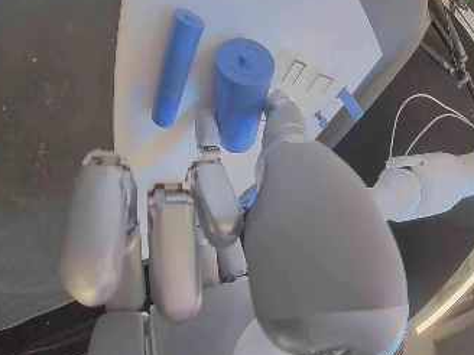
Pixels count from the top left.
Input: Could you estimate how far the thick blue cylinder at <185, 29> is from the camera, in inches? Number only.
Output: 2.8
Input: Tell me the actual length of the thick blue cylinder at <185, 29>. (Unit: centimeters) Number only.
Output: 5.0
